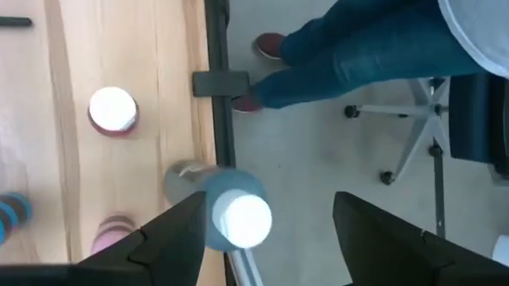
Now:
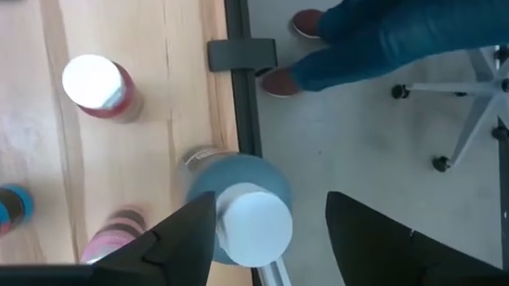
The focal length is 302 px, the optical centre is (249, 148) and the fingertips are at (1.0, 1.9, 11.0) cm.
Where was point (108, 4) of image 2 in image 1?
[108, 36]
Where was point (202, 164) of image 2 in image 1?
[200, 175]
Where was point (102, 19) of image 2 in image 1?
[102, 48]
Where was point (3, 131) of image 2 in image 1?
[6, 144]
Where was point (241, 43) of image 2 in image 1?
[222, 74]
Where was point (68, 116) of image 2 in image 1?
[68, 132]
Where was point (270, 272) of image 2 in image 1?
[242, 263]
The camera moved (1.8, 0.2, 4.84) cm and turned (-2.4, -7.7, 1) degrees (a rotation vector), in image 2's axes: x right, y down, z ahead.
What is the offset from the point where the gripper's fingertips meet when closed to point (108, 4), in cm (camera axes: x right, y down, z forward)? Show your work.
In image 1: (108, 36)
Lens distortion: small
Without the rotation = (108, 36) rotated by (2.4, 7.7, -1) degrees = (151, 30)
Shift in x = 151 - 108 = 43 px
Pixels from centre = 151 - 249 = -98 px
Depth = (focal length * move right - pixels from centre * move ahead) / shift = (302 * 1.8 - (-98) * 4.84) / 43 = (543.6 - (-474.32)) / 43 = 1017.92 / 43 = 23.7 cm
Right of the camera ~ -11.3 cm
Down from the camera ~ -11.5 cm
From the fingertips = (right, down, depth) - fingertips = (-11.3, -11.5, 23.7) - (1.0, 1.9, 11.0) = (-12.3, -13.4, 12.7) cm
Between the fingers? no
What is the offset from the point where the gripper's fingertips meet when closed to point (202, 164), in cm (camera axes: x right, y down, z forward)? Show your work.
In image 1: (200, 175)
Lens distortion: small
Without the rotation = (200, 175) rotated by (2.4, 7.7, -1) degrees = (241, 163)
Shift in x = 241 - 202 = 39 px
Pixels from centre = 241 - 249 = -8 px
Depth = (focal length * move right - pixels from centre * move ahead) / shift = (302 * 1.8 - (-8) * 4.84) / 39 = (543.6 - (-38.72)) / 39 = 582.32 / 39 = 14.9 cm
Right of the camera = (x - centre x) * depth / focal length = (202 - 249) * 14.9 / 302 = -2.3 cm
Down from the camera = (y - centre y) * depth / focal length = (164 - 148) * 14.9 / 302 = 0.8 cm
From the fingertips = (right, down, depth) - fingertips = (-2.3, 0.8, 14.9) - (1.0, 1.9, 11.0) = (-3.3, -1.1, 3.9) cm
Between the fingers? no
